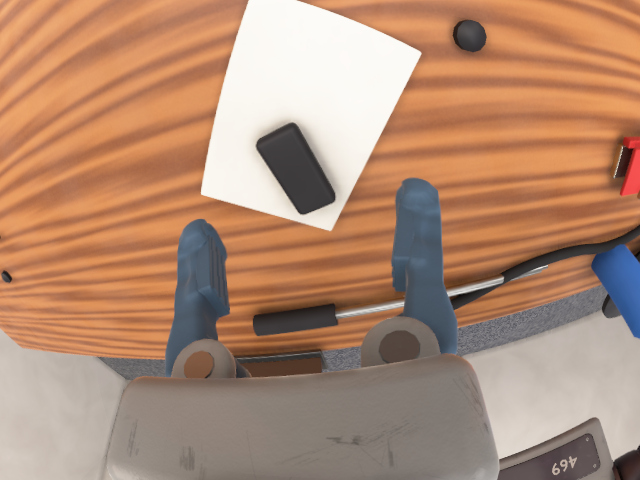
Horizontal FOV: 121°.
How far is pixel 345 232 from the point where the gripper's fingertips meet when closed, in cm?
11.1

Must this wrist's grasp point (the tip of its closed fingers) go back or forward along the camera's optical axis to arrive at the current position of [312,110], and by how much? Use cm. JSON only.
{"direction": "forward", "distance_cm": 4.3}

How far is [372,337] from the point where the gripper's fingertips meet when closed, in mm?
67

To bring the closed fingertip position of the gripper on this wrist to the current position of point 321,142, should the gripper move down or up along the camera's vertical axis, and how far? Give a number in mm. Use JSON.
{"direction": "up", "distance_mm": 51}

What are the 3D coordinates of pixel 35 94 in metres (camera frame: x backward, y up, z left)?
(-0.136, 0.109, 0.214)

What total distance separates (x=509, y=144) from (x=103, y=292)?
0.415 m

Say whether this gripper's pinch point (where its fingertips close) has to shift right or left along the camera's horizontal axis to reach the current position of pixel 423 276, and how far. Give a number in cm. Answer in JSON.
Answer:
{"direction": "right", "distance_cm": 3.4}

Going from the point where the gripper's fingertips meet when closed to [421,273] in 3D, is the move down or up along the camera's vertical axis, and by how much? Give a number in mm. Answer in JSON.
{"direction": "down", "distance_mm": 18}

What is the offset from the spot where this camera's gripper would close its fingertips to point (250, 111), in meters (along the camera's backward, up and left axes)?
(-0.042, 0.067, 0.035)

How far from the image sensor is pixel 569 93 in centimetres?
14.8

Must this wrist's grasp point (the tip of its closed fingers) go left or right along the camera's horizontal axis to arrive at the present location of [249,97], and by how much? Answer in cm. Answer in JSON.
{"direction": "left", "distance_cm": 3.5}

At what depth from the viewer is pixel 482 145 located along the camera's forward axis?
18.2 cm

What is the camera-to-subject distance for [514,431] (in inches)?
56.14

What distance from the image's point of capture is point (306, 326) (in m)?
0.274

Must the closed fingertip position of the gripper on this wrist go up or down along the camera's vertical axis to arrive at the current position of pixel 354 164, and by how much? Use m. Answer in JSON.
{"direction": "up", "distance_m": 0.040}

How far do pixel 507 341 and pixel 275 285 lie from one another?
2.307 metres

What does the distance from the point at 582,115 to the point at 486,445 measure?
252 millimetres

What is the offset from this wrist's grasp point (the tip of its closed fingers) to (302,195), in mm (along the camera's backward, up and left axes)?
(-68, 20, 5)

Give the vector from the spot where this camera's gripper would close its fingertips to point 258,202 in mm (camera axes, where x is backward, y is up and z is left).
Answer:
(-85, 18, 37)

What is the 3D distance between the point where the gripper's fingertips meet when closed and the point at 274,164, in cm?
6.8
